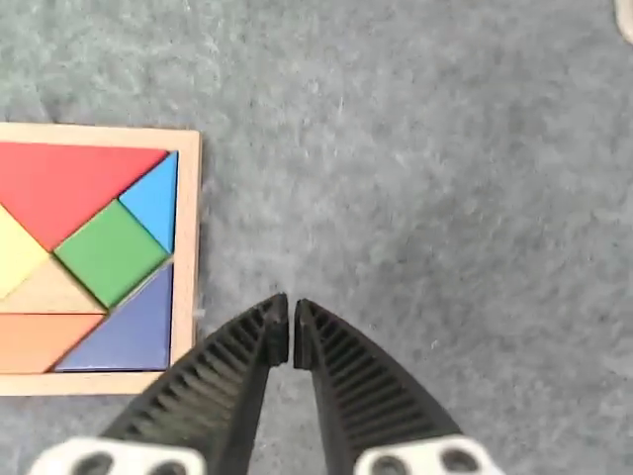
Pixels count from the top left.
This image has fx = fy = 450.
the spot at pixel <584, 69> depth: 238 millimetres.
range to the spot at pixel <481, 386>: 219 millimetres.
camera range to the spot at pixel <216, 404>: 87 millimetres.
